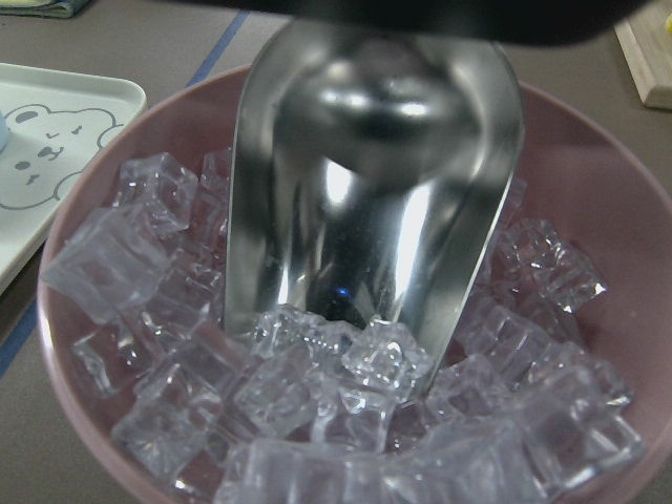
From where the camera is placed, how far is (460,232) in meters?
0.178

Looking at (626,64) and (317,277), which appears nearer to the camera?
(317,277)

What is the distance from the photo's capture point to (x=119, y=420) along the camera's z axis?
0.390ft

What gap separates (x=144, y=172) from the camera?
0.177m

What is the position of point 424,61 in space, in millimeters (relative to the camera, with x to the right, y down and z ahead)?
(31, -68, 171)

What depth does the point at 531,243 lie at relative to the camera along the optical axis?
0.667ft

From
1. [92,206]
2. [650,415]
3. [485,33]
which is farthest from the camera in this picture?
[92,206]

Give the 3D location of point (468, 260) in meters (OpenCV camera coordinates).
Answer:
(0.047, 0.002, 0.173)

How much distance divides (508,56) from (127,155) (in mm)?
350

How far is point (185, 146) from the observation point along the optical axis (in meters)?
0.201

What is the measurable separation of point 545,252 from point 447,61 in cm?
8.6

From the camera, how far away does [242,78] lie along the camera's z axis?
21.4 centimetres

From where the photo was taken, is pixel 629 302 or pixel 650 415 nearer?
pixel 650 415

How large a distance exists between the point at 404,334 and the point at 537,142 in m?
0.113

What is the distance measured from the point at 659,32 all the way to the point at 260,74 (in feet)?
1.297

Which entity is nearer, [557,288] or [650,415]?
[650,415]

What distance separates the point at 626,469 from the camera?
0.110 meters

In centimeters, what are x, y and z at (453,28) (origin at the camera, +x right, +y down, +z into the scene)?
(1.9, -3.7, 8.0)

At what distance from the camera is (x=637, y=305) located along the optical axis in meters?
0.174

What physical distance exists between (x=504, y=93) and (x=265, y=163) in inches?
3.53

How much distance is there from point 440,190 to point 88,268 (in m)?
0.120

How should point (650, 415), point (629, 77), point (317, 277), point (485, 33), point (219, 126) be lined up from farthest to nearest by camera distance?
point (629, 77), point (219, 126), point (317, 277), point (650, 415), point (485, 33)

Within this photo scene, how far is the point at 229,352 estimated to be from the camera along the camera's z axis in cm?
14.8
